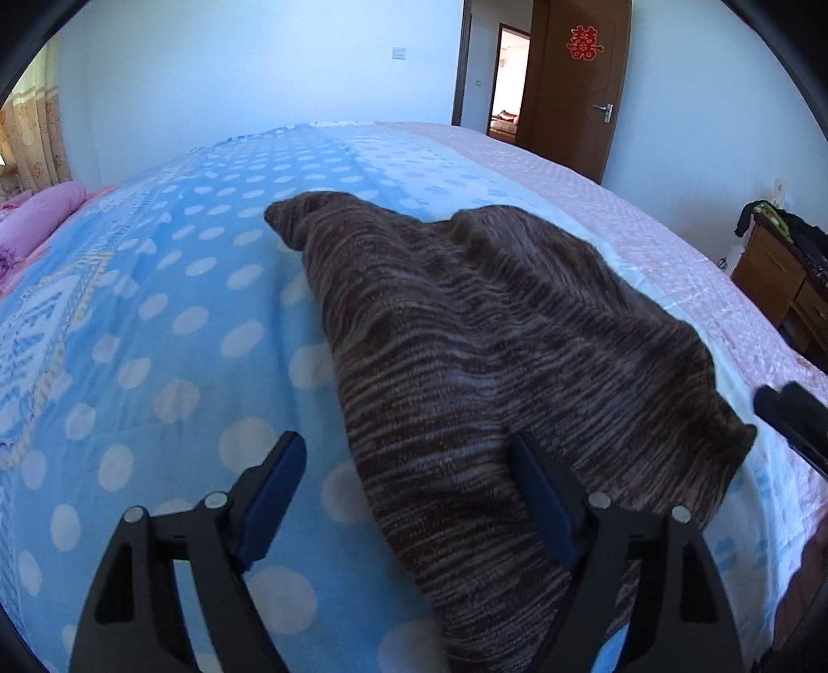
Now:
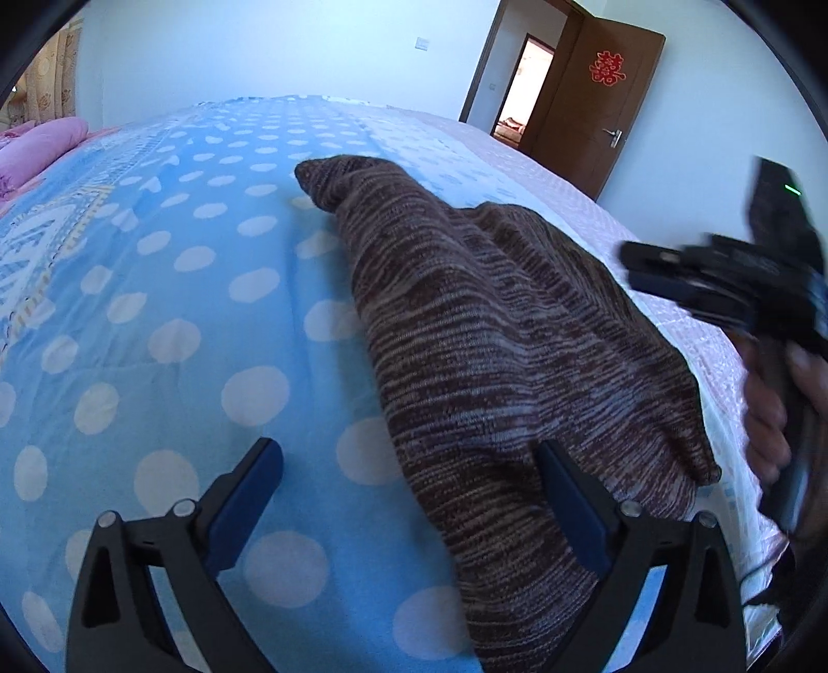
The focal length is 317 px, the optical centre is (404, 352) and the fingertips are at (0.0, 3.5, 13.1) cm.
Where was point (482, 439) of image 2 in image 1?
[442, 482]
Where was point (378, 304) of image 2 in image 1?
[343, 351]
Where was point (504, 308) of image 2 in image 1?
[468, 336]
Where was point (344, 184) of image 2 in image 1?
[303, 228]
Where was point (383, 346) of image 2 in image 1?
[346, 395]
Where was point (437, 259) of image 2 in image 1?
[385, 300]
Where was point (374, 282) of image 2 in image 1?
[339, 328]
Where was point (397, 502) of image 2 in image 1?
[377, 540]
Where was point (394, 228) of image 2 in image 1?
[345, 272]
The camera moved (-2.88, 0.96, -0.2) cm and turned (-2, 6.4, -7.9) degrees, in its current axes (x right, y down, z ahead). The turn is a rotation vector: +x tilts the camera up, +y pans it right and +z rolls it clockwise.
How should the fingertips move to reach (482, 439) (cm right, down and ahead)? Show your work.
Same point in image 1: (442, 482)
Lens distortion: small
Corrected for the turn = (442, 482) rotated by (2, -6.4, 7.9) degrees = (389, 470)
Shift in x = 389 - 482 = -93 px
Pixels from centre = 389 - 404 = -15 px
Depth = (focal length * move right - pixels from centre * move ahead) / shift = (317 * (-2.88) - (-15) * (-0.2)) / (-93) = (-912.96 - 3) / (-93) = -915.96 / (-93) = 9.8 cm
Right of the camera = (x - centre x) * depth / focal length = (482 - 404) * 9.8 / 317 = 2.4 cm
Down from the camera = (y - centre y) * depth / focal length = (439 - 352) * 9.8 / 317 = 2.7 cm
From the fingertips = (right, down, depth) - fingertips = (2.4, 2.7, 9.8) - (0.0, 3.5, 13.1) = (2.4, -0.8, -3.3) cm
If I closed now, would that point be between the fingertips? maybe
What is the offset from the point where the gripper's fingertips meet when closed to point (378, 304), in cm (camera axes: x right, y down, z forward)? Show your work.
Same point in image 1: (343, 351)
Lens distortion: small
Corrected for the turn = (343, 351) rotated by (2, -6.4, 7.9) degrees = (307, 329)
Shift in x = 307 - 378 = -71 px
Pixels from centre = 307 - 404 = -97 px
Depth = (focal length * move right - pixels from centre * move ahead) / shift = (317 * (-2.88) - (-97) * (-0.2)) / (-71) = (-912.96 - 19.4) / (-71) = -932.36 / (-71) = 13.1 cm
Right of the camera = (x - centre x) * depth / focal length = (378 - 404) * 13.1 / 317 = -1.1 cm
Down from the camera = (y - centre y) * depth / focal length = (304 - 352) * 13.1 / 317 = -2.0 cm
From the fingertips = (right, down, depth) - fingertips = (-1.1, -2.0, 13.1) - (0.0, 3.5, 13.1) = (-1.1, -5.5, 0.0) cm
If I closed now, would that point be between the fingertips? no
